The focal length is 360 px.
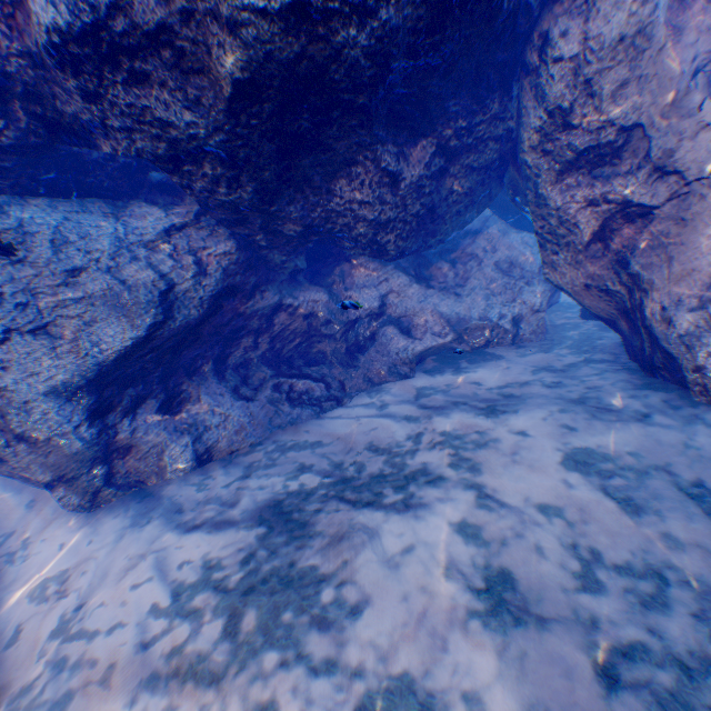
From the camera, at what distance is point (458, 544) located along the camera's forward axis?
2684 millimetres

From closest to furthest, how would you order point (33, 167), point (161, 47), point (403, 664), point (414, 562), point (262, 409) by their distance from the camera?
point (403, 664) < point (414, 562) < point (161, 47) < point (33, 167) < point (262, 409)

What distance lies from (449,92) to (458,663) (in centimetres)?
528

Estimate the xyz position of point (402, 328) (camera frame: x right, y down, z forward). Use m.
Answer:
(0.86, -0.50, 6.47)

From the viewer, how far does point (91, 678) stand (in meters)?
2.49

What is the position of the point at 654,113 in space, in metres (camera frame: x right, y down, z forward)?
(3.17, -2.56, 3.76)

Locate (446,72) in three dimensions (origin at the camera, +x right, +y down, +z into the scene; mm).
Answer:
(984, -3074, 3865)

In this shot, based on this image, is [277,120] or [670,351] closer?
[277,120]

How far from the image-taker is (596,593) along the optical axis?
229cm

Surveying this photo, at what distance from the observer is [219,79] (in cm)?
299

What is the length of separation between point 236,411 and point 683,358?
542 cm

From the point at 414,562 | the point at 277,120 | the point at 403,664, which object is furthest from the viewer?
the point at 277,120

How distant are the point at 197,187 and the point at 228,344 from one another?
2409mm

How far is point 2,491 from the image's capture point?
513 cm

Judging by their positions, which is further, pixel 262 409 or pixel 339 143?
pixel 262 409

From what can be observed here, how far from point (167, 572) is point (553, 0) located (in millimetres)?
6826

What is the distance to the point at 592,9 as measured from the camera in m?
3.51

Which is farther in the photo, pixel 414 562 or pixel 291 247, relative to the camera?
pixel 291 247

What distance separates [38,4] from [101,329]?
9.11 feet

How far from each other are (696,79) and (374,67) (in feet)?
15.0

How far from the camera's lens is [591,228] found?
441 centimetres

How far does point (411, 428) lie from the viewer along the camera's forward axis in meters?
4.39

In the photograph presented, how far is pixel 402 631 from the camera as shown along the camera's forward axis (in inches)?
87.1
